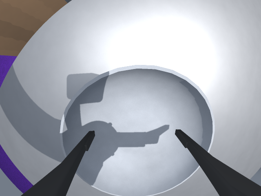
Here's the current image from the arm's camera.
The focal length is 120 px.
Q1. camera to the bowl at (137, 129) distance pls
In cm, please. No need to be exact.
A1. The bowl at (137, 129) sits about 14 centimeters away.

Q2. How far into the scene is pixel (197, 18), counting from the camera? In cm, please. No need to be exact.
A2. 12 centimeters from the camera.

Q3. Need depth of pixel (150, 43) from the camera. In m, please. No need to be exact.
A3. It's about 0.13 meters away.

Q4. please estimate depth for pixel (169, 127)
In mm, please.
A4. That's 145 millimeters.

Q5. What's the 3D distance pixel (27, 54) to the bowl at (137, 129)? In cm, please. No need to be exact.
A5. approx 21 centimeters

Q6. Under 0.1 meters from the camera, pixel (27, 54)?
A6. no

